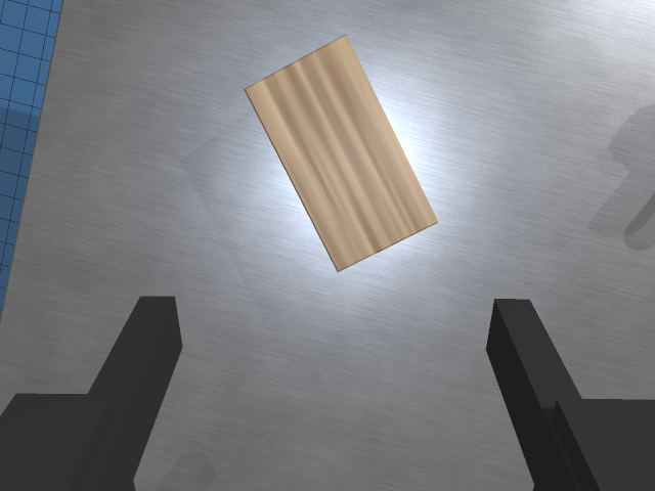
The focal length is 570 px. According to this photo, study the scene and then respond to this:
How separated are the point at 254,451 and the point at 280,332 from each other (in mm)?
65

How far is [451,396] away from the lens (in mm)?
289

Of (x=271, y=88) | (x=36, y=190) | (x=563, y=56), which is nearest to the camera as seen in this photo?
(x=271, y=88)

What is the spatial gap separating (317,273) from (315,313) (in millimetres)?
20

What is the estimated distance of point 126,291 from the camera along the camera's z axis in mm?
292

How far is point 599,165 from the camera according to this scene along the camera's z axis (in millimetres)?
272

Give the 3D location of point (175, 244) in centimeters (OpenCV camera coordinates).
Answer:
(-7.7, 0.0, 28.7)

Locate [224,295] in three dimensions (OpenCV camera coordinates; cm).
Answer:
(-5.2, 2.5, 28.9)

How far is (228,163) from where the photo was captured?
281mm

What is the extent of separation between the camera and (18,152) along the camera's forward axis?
3.424ft

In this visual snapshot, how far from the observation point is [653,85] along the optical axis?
0.876 feet

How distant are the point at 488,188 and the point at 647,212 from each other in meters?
0.076

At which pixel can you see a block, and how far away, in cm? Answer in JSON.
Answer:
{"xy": [341, 153], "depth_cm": 23.8}

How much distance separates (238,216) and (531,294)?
0.150 m

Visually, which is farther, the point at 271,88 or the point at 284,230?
the point at 284,230

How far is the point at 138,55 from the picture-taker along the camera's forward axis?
27.8 centimetres

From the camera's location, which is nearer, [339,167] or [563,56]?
[339,167]

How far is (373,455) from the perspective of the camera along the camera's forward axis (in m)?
0.294
